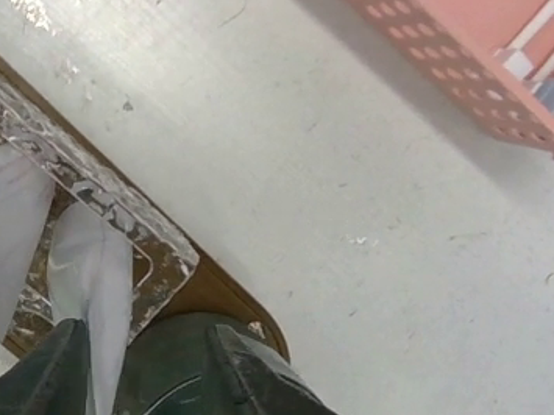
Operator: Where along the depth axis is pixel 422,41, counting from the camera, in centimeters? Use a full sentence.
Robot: Relative to the camera, pixel 422,41 sits at a depth of 33 centimeters.
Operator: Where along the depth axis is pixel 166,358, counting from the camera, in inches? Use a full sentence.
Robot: The z-distance from the camera to pixel 166,358 is 11 inches.
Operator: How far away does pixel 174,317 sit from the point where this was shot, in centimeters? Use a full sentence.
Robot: The estimated depth of pixel 174,317 from the camera is 33 centimeters.
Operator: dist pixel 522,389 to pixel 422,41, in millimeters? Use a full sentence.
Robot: From pixel 522,389 to pixel 422,41 it is 221 millimeters.
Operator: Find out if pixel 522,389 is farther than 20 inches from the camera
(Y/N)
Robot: N
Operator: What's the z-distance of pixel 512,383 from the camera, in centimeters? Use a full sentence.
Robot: Pixel 512,383 lies at roughly 42 centimeters from the camera.
